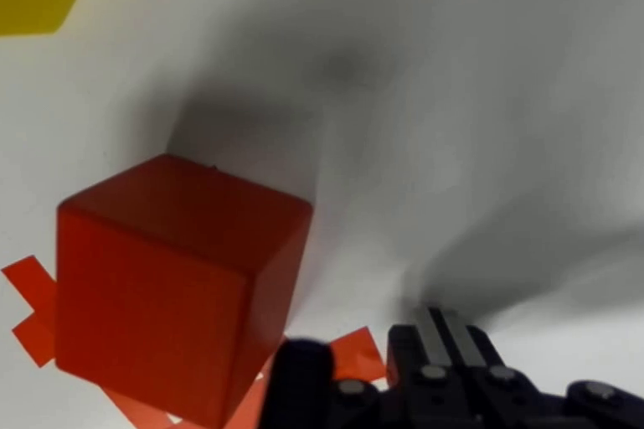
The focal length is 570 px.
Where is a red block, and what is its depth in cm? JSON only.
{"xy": [180, 245], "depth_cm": 12.7}
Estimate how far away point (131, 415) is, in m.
0.229
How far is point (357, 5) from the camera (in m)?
0.141
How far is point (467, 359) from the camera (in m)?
0.135
